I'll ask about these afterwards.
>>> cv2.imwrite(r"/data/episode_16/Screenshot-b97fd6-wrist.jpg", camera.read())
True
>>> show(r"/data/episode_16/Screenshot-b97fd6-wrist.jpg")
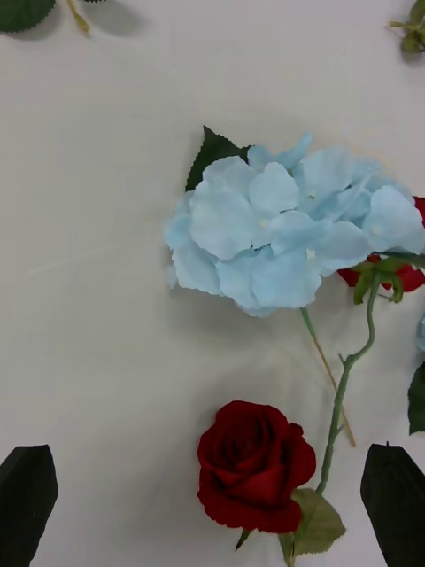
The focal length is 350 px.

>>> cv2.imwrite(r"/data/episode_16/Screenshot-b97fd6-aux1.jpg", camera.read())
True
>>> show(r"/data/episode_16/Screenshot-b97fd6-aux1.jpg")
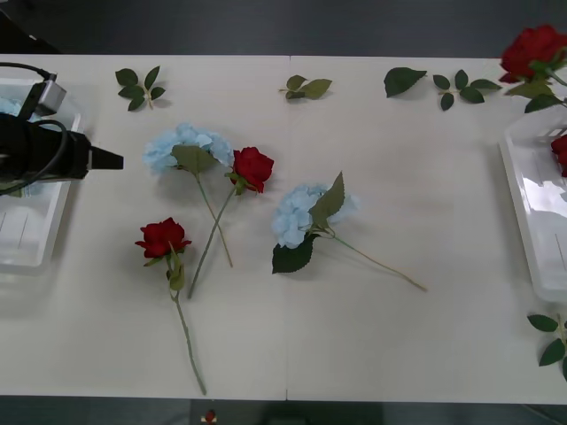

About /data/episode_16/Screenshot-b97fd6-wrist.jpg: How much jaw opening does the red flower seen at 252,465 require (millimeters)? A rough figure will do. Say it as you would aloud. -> seventy-four millimetres
